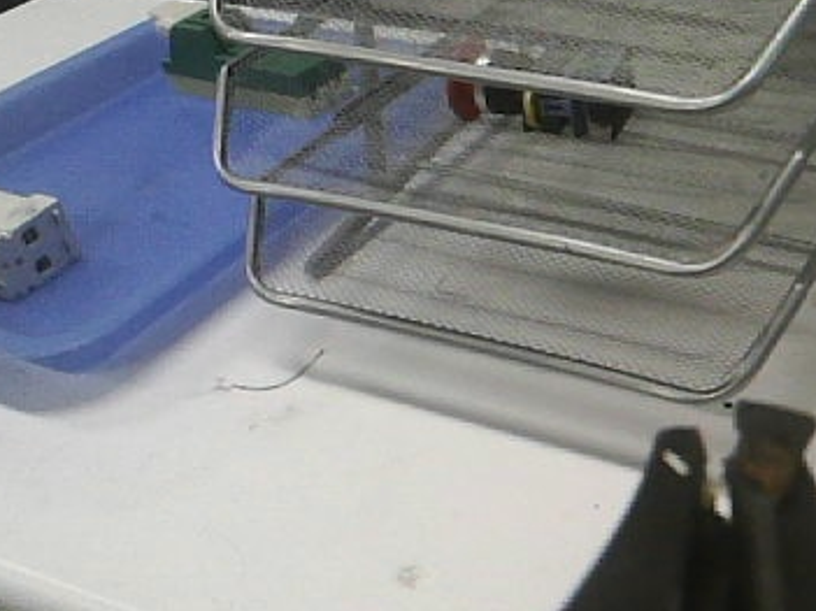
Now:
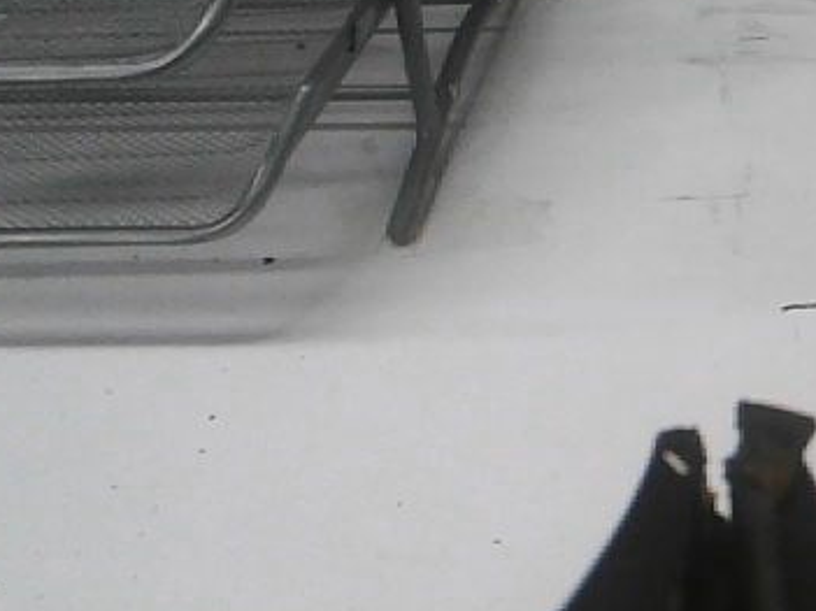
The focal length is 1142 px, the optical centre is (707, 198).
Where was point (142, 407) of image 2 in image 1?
hidden
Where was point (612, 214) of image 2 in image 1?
out of view
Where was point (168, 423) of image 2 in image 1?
hidden
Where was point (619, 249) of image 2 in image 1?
out of view
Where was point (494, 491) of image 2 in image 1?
out of view
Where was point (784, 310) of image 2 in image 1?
out of view
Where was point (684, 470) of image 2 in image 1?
on the gripper
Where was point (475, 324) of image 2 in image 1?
out of view
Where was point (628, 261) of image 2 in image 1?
out of view
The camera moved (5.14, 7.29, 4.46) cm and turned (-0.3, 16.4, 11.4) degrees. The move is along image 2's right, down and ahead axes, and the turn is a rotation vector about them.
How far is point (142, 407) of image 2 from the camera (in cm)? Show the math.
Same point in image 1: hidden, so can't triangulate
Depth: about 36.4 cm
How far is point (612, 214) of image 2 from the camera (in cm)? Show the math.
Same point in image 1: out of view, so can't triangulate
Depth: about 44.2 cm
